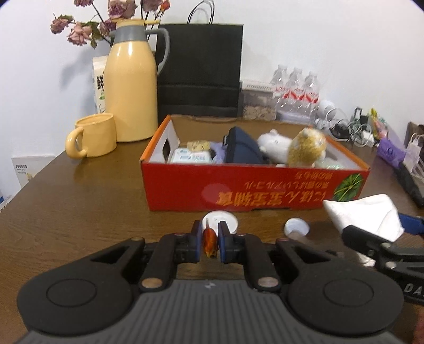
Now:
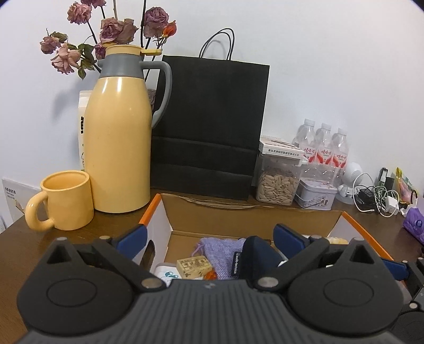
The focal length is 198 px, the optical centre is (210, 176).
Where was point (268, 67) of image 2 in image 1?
[241, 26]
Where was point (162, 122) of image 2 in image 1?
[162, 74]
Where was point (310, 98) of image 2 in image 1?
[282, 48]
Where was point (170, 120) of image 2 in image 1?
[169, 71]
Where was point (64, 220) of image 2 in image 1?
[96, 147]
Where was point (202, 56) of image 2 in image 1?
[189, 21]
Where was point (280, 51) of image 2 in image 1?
[254, 12]
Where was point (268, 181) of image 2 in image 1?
[250, 111]
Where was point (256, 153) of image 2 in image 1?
[238, 90]
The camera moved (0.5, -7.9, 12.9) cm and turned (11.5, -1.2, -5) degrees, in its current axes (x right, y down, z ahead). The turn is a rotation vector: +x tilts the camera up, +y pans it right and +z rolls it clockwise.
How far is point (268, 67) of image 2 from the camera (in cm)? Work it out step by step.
In image 1: (241, 26)
Lens distortion: too large to triangulate
Depth by eye ≈ 37.1 cm
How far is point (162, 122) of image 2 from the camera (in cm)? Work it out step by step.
In image 1: (162, 74)
Lens distortion: too large to triangulate
Depth by eye ≈ 43.7 cm
